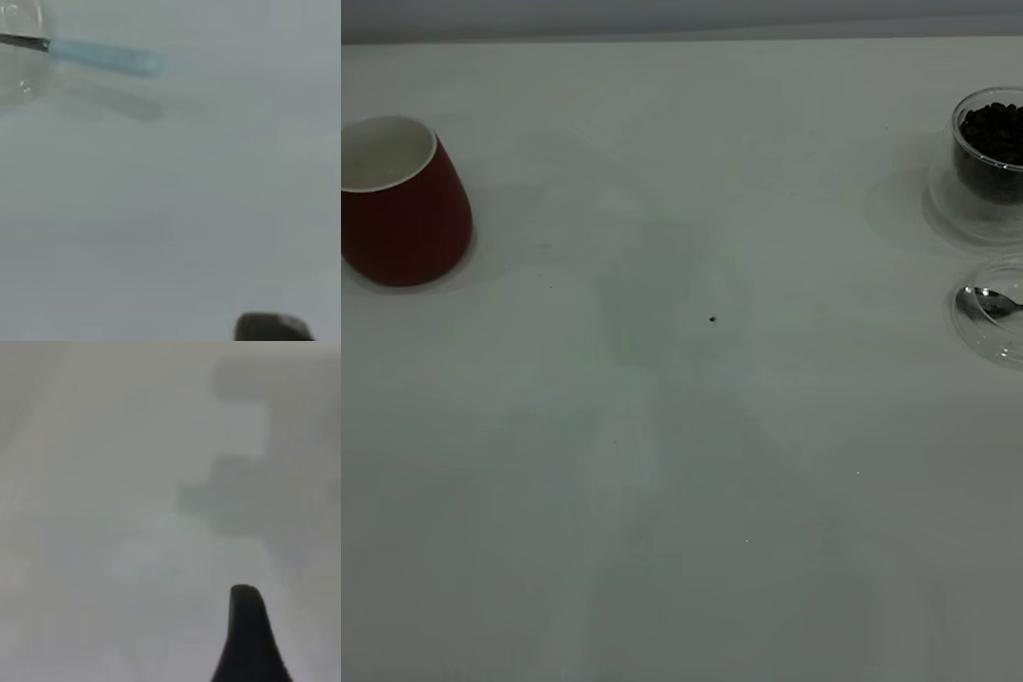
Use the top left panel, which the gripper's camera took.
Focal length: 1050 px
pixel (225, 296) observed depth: 494 mm
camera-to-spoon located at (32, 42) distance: 541 mm
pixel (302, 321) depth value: 493 mm
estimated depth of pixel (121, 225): 503 mm
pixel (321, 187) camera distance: 523 mm
